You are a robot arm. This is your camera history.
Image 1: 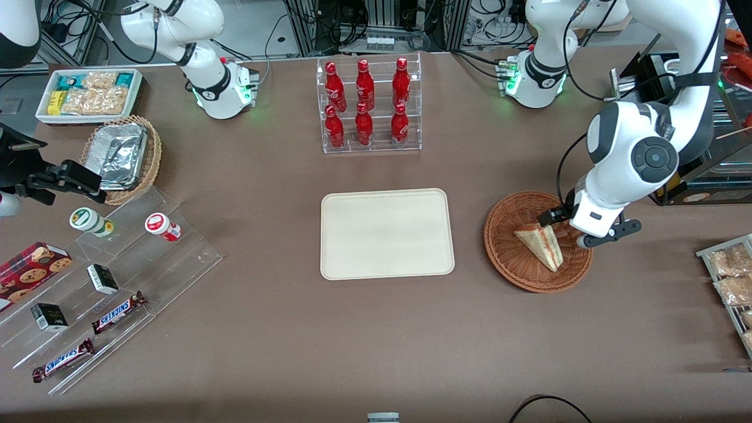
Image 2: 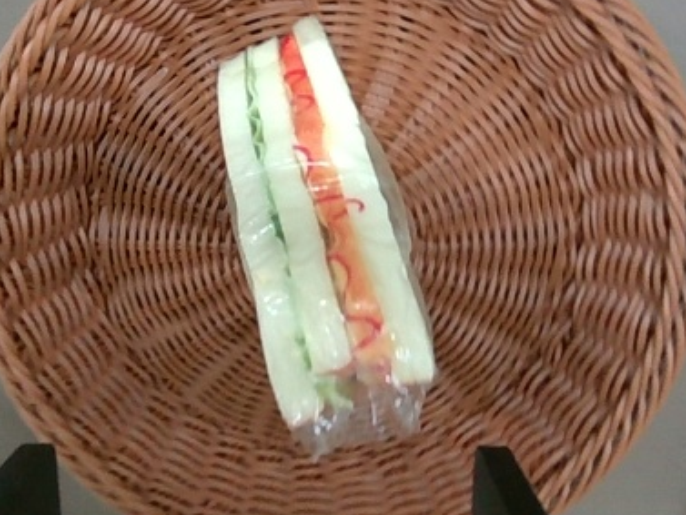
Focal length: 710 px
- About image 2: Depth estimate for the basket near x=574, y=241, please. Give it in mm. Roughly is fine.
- approx. 314 mm
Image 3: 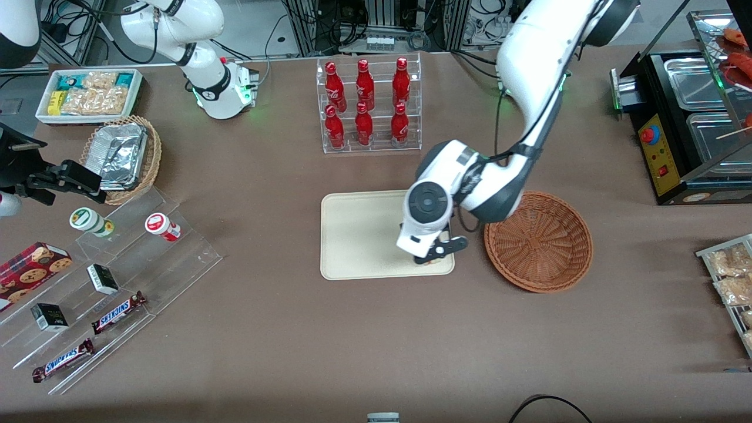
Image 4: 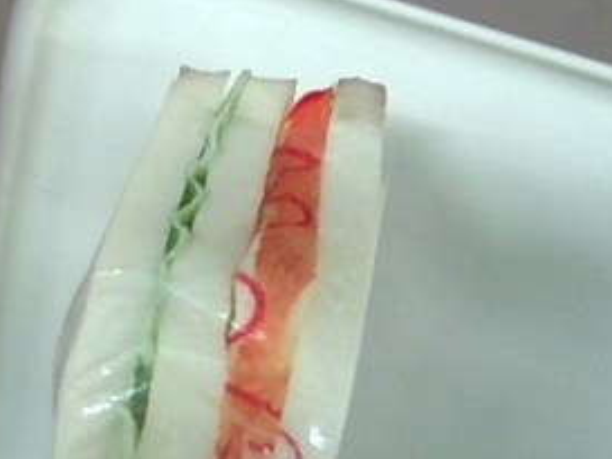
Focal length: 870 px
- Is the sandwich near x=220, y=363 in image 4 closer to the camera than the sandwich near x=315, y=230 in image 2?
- yes
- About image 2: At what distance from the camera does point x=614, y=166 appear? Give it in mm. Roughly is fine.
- approx. 286 mm
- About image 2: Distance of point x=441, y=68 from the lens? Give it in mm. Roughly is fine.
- approx. 296 mm
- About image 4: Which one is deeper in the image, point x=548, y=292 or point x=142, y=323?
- point x=548, y=292
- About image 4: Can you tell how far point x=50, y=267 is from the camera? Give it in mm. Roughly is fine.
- approx. 271 mm
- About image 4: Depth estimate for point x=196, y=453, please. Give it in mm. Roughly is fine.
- approx. 120 mm
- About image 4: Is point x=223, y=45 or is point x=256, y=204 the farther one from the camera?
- point x=223, y=45
